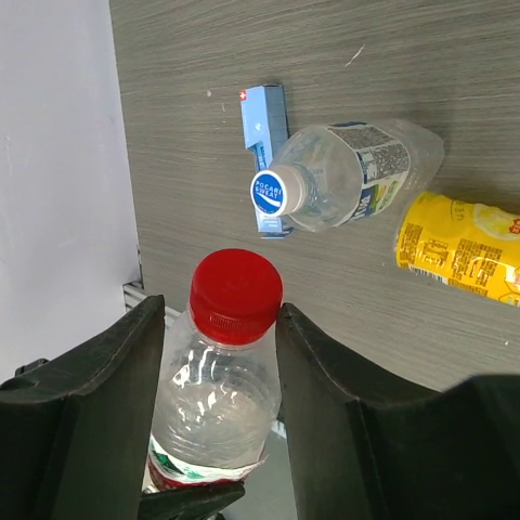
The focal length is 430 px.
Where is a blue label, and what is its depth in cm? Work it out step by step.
Location: (269, 195)
Edges: (268, 174), (268, 213)
Size in the image = 213 - 174 = 39 px
Real size ~ 2.4 cm
Distance from the camera = focal length * real size / size in the image = 430 * 2.4 / 39 = 26.5 cm
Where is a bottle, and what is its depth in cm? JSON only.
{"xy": [218, 390], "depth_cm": 17.8}
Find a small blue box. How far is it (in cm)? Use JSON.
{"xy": [263, 111], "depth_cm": 44.9}
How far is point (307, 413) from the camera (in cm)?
9.0
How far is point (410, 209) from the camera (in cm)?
33.5
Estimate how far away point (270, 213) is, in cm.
26.0
